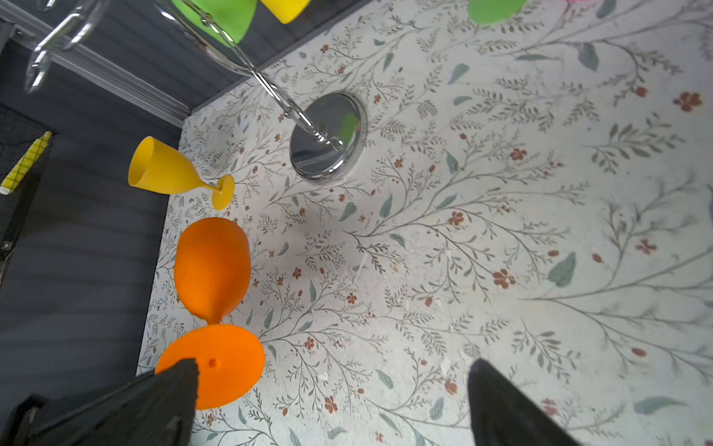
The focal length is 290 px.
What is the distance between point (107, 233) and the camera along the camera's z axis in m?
0.636

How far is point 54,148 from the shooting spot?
0.568 metres

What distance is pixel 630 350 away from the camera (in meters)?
0.260

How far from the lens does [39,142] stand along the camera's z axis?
440 millimetres

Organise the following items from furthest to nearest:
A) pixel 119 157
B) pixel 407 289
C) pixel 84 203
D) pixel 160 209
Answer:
1. pixel 160 209
2. pixel 119 157
3. pixel 84 203
4. pixel 407 289

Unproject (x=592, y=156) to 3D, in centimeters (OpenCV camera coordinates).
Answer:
(22.4, -6.1, 29.9)

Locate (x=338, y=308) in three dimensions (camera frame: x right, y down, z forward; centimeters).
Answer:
(-2.8, 10.7, 40.5)

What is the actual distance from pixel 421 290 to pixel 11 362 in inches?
28.74

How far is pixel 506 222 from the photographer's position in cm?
32.5

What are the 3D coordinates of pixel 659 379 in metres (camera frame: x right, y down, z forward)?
(0.228, 0.110, 0.250)

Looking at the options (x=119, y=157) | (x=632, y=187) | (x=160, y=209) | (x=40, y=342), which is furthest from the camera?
(x=160, y=209)

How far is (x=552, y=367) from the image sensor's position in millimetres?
282

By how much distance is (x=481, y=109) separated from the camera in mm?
363

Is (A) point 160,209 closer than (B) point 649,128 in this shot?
No

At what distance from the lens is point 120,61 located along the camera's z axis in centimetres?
64.6

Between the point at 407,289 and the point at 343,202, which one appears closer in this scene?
the point at 407,289

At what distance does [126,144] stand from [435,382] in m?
0.833

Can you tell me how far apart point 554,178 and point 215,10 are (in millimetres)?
413

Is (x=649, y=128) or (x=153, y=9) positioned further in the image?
(x=153, y=9)

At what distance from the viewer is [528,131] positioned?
33.1 cm

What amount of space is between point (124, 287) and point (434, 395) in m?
0.711

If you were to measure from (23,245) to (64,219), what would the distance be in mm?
77

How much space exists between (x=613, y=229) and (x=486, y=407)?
0.270 meters
